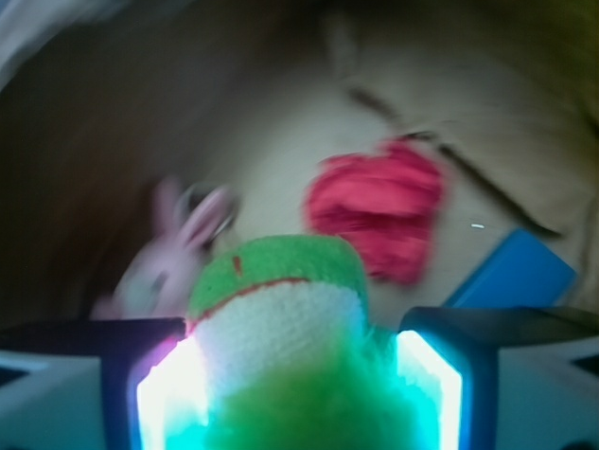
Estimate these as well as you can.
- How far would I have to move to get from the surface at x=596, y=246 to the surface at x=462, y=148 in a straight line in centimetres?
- 7.3 cm
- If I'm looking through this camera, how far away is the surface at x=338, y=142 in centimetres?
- 17.1 cm
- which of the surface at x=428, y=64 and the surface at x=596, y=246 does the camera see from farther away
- the surface at x=428, y=64
